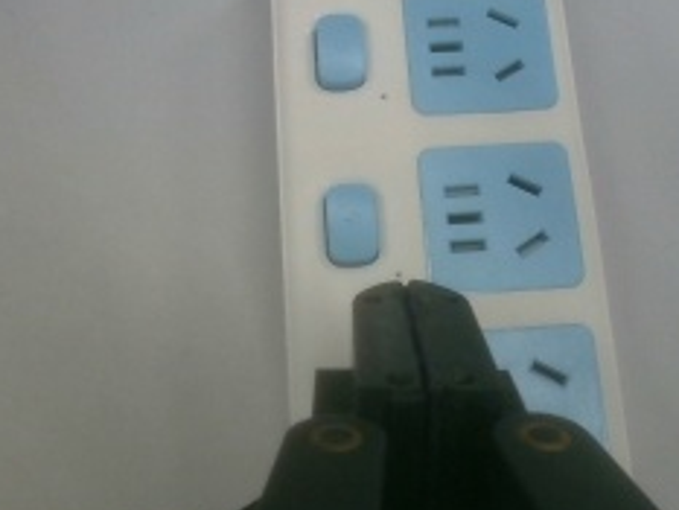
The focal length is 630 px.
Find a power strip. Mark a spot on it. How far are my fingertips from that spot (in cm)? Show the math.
Where the fingertips would meet: at (398, 339), depth ≈ 11.2 cm
Power strip: at (432, 153), depth ≈ 14.3 cm
Forward = object depth - fingertip depth = 14.3 - 11.2 = 3.1 cm
Right of the fingertips ≈ 1.0 cm
Down from the fingertips ≈ -4.0 cm
Total distance = √(forward² + right² + down²) = √(3.1² + 1.0² + (-4.0)²) = 5.2 cm
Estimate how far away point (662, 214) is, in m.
0.170
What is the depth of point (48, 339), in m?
0.162
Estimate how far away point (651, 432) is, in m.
0.159
